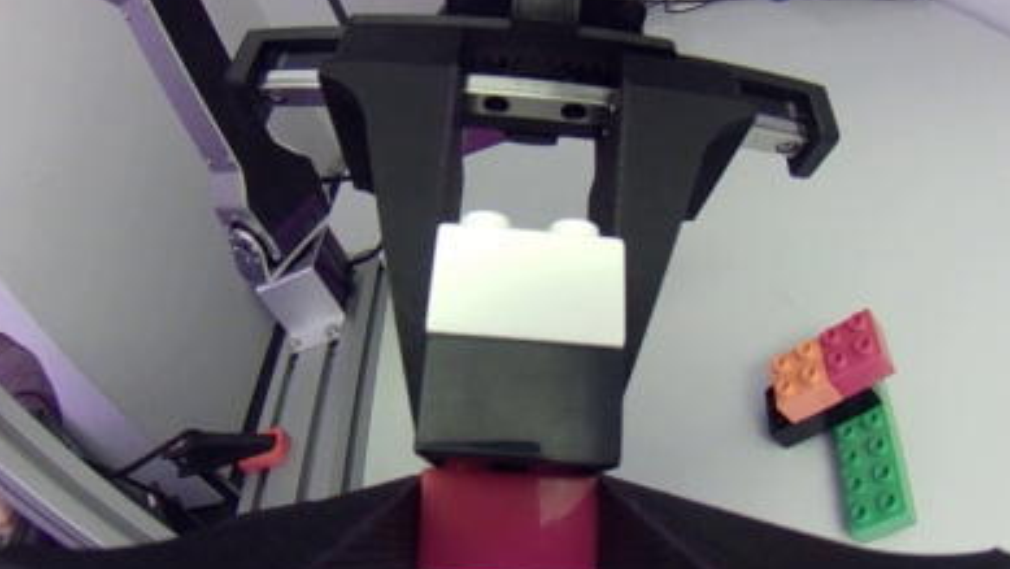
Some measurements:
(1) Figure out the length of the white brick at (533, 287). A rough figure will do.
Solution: 3 cm
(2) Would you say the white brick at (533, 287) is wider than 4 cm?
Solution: no
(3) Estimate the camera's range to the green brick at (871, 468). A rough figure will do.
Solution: 25 cm
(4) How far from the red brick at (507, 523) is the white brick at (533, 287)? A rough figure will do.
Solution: 4 cm
